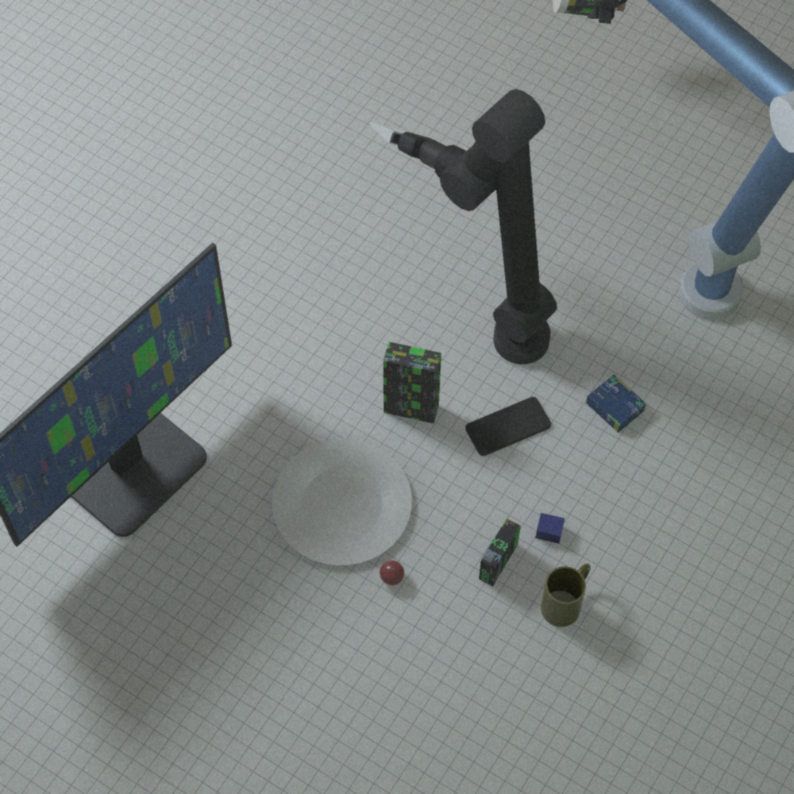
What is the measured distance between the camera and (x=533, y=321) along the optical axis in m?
3.043

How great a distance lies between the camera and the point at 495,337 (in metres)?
3.137

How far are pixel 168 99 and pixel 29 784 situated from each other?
139.1 cm

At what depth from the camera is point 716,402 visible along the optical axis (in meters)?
3.110

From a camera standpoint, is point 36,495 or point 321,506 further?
point 321,506

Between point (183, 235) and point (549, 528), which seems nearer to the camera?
point (549, 528)

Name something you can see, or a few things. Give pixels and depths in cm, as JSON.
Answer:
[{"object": "block", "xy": [549, 528], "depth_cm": 295.3}]

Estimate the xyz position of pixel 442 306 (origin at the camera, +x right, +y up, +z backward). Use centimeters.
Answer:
(8.5, 16.9, -320.8)

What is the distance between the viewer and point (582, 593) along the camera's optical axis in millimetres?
2820

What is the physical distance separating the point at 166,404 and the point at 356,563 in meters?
0.426

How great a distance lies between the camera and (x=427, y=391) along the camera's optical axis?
2.988 m

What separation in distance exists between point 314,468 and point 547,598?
48.5cm

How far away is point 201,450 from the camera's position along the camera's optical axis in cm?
304.9

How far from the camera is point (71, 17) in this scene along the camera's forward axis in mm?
3543

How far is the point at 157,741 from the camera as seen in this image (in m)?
2.804

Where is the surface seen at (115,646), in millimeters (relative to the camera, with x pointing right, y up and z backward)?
(-469, -416, -2882)

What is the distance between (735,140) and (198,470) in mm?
1245
